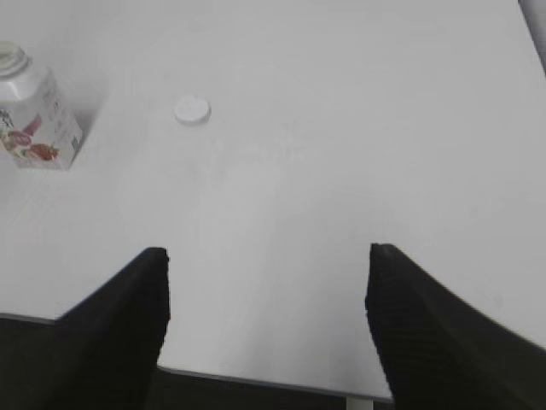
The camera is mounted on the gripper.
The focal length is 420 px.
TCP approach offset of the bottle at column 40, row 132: 0.27 m
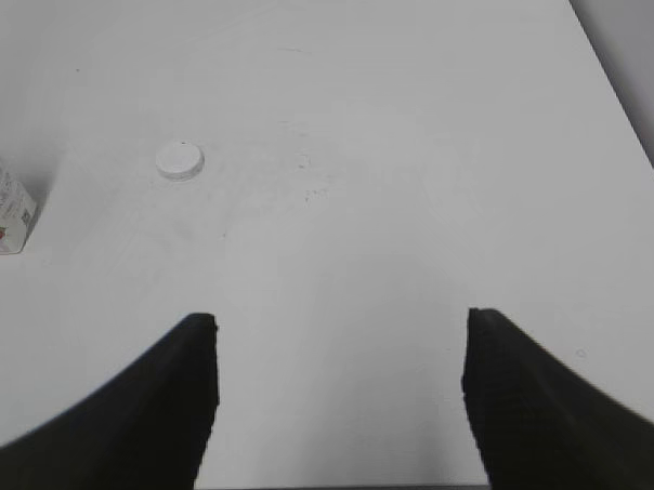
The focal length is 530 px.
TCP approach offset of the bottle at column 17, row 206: 0.28 m
